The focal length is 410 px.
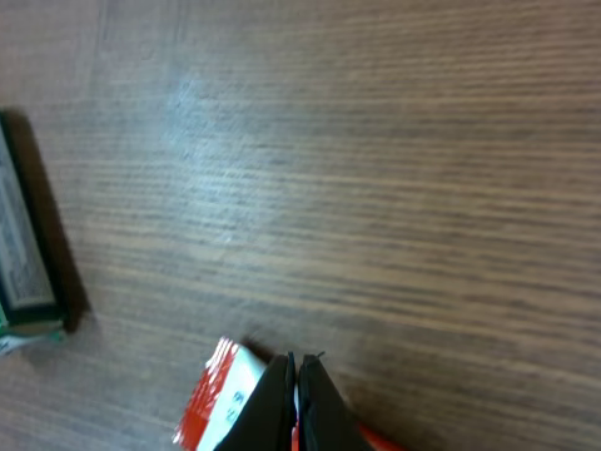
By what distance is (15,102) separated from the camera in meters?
0.166

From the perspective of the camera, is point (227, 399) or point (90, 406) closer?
point (227, 399)

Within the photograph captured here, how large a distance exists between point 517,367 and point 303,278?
0.198 ft

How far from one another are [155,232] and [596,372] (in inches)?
5.19

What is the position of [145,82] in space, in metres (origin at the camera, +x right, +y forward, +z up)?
(-0.056, 0.144, 0.052)

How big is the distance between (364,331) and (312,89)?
73 millimetres

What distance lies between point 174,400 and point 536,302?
11.2 cm

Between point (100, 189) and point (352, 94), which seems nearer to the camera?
point (352, 94)

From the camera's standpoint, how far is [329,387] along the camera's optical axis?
0.245 ft

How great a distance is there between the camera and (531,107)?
0.104 meters

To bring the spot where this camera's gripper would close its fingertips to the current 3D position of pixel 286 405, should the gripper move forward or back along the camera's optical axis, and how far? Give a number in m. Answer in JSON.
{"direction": "back", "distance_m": 0.026}

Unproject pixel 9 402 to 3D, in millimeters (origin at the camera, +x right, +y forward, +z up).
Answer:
(-115, 157, -70)

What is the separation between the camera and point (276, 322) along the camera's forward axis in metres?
0.123

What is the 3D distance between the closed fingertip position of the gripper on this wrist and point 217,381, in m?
0.032

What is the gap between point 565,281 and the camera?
0.100m

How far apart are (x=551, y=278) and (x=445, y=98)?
0.054 meters

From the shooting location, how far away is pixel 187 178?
13.6 centimetres

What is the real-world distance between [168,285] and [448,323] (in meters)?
0.089

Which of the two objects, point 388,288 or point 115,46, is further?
point 115,46

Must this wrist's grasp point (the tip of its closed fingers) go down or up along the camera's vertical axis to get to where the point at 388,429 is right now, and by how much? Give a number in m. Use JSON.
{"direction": "down", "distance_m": 0.021}

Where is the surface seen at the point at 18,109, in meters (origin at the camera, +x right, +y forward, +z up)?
(-0.117, 0.165, 0.048)

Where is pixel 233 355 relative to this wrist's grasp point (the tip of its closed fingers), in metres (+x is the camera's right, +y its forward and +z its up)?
(-0.018, 0.021, -0.002)

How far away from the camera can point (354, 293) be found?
0.381 feet

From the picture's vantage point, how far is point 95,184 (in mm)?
149

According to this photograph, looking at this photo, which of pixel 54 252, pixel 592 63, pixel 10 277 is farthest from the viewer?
pixel 54 252

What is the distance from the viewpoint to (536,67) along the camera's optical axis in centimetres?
10.5

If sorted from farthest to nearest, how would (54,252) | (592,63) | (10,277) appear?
(54,252) > (10,277) > (592,63)
